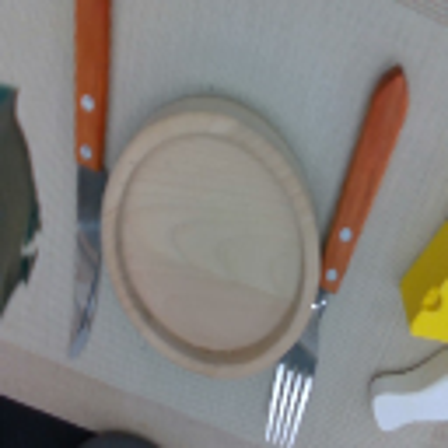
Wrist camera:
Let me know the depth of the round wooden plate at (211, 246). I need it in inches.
10.0 inches
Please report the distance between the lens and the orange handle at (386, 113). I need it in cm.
20.8 centimetres
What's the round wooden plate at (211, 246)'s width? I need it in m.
0.125 metres
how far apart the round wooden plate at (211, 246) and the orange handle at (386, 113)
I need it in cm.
10.9 centimetres
